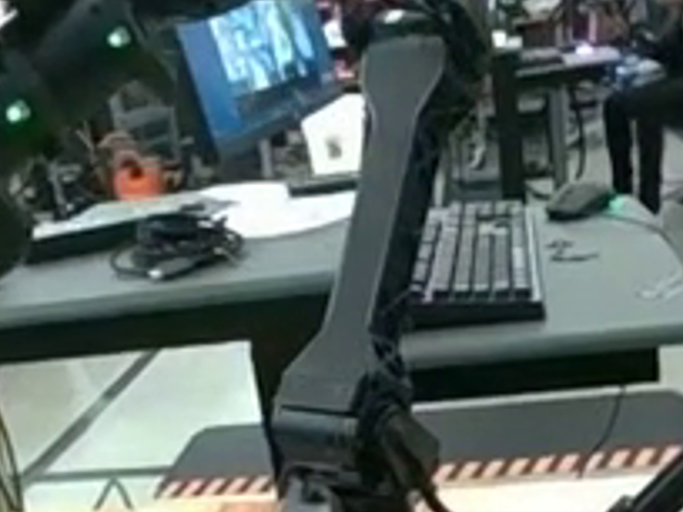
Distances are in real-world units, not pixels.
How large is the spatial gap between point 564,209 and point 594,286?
339 mm

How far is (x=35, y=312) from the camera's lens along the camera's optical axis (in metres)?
1.050

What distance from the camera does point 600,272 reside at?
1160mm

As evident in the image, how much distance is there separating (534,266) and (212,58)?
1.281ft

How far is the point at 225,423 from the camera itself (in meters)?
3.353

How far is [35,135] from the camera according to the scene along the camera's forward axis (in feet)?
1.561

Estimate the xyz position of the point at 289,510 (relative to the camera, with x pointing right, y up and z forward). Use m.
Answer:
(-0.039, -0.191, 0.798)

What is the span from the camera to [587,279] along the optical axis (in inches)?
44.78

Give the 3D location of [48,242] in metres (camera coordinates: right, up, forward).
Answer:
(-0.336, 0.014, 1.239)

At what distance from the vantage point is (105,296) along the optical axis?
3.407ft

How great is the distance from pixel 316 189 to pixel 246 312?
41.0 centimetres

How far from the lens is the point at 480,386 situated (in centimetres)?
99.8

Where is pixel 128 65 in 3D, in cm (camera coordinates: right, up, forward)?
(-9.7, 8.6, 50.4)

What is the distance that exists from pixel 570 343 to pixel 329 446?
386 mm

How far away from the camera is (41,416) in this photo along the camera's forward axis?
11.883 ft

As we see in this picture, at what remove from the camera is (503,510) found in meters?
0.793

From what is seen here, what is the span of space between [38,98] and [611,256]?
87.0cm
